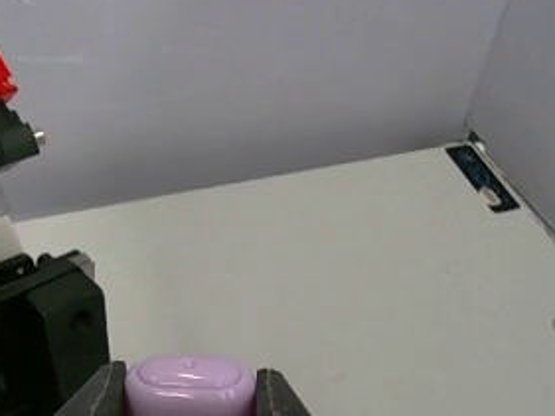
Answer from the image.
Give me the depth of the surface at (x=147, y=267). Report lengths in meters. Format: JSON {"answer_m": 0.723}
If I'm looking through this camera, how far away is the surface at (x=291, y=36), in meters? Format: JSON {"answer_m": 0.782}
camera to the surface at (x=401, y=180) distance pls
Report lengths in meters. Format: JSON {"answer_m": 0.858}
